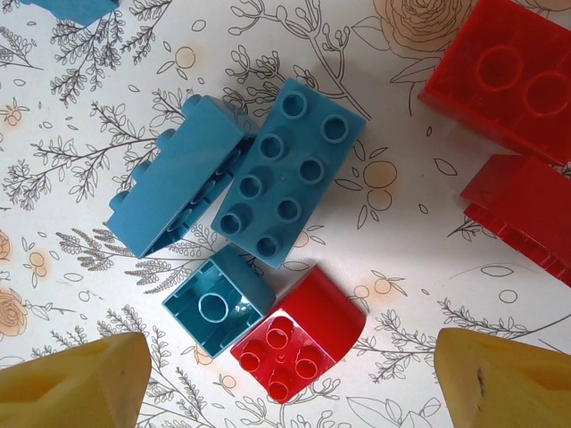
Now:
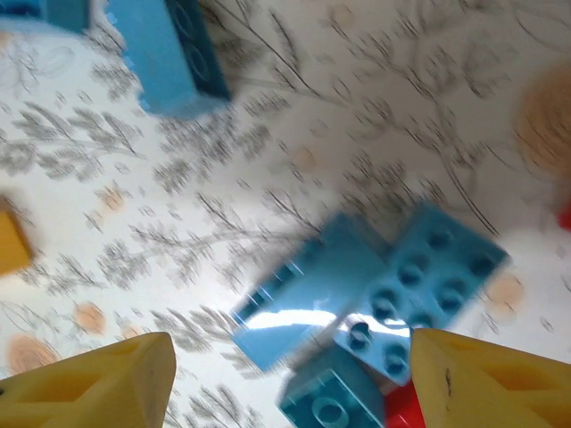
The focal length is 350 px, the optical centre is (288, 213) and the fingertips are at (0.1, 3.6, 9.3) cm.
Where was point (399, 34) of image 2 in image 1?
out of view
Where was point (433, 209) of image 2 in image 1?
[293, 82]
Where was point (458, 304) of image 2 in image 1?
[321, 174]
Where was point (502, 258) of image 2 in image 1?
[363, 126]
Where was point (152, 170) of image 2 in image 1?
[48, 82]
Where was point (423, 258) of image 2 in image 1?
[286, 131]
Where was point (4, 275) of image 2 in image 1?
out of view
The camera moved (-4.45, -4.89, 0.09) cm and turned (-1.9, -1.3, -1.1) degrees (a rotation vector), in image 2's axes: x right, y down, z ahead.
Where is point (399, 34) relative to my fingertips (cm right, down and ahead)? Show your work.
In image 1: out of view, so can't triangulate
Estimated depth ≈ 12.6 cm
Right of the camera = (x − centre x) × depth ÷ focal length = (399 − 288) × 12.6 ÷ 350 = 4.0 cm
Down from the camera = (y − centre y) × depth ÷ focal length = (34 − 213) × 12.6 ÷ 350 = -6.4 cm
Offset = (right, down, depth) − fingertips = (4.0, -6.4, 12.6) − (0.1, 3.6, 9.3) = (3.9, -10.0, 3.3) cm
Between the fingers? no
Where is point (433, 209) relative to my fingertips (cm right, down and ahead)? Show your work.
In image 1: (293, 82)
Lens distortion: small
Without the rotation = (293, 82) rotated by (1.9, 1.3, 1.1) degrees = (304, 69)
Disparity in y = 69 − 209 = -140 px
Pixels from centre = 69 − 213 = -144 px
Depth = (focal length × move down − pixels from centre × move ahead) ÷ disparity = (350 × (-4.89) − (-144) × 0.09) ÷ (-140) = (-1711.5 − (-12.96)) ÷ (-140) = -1698.54 ÷ (-140) = 12.1 cm
Right of the camera = (x − centre x) × depth ÷ focal length = (433 − 288) × 12.1 ÷ 350 = 5.0 cm
Down from the camera = (y − centre y) × depth ÷ focal length = (209 − 213) × 12.1 ÷ 350 = -0.1 cm
Offset = (right, down, depth) − fingertips = (5.0, -0.1, 12.1) − (0.1, 3.6, 9.3) = (4.9, -3.7, 2.8) cm
Between the fingers? no
